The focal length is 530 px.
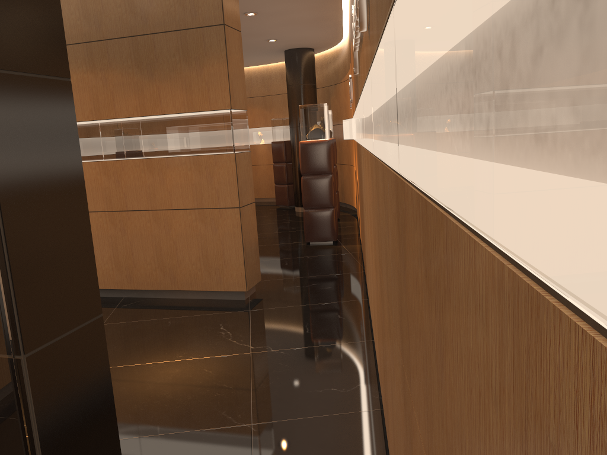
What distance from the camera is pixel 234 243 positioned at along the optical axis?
16.7 feet

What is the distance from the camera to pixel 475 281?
528 millimetres

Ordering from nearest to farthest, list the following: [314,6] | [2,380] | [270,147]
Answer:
[2,380] → [314,6] → [270,147]

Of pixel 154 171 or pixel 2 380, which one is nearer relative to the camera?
pixel 2 380

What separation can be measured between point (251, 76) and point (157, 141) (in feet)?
27.1

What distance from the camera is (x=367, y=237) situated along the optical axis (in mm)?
4214

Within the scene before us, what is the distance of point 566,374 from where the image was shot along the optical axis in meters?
0.31

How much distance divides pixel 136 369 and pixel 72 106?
7.84 feet

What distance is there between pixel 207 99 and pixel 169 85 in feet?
1.34

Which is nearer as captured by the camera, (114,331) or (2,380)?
(2,380)

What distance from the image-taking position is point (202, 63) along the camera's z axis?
4840 mm

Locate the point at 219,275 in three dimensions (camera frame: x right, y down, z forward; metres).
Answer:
(-0.83, 0.47, 5.19)

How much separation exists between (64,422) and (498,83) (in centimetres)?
188

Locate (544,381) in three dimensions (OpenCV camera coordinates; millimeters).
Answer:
(158, 101, 344)

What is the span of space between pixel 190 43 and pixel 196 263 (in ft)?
6.87

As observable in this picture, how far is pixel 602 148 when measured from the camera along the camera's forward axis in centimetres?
26

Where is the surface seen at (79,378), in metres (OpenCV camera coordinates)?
(-0.81, 0.55, 1.90)

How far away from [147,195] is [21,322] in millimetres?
3712

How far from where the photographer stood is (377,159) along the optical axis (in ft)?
7.21

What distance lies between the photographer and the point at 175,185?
514 cm

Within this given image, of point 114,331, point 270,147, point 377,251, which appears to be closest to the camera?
point 377,251

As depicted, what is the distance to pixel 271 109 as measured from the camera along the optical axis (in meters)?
12.8
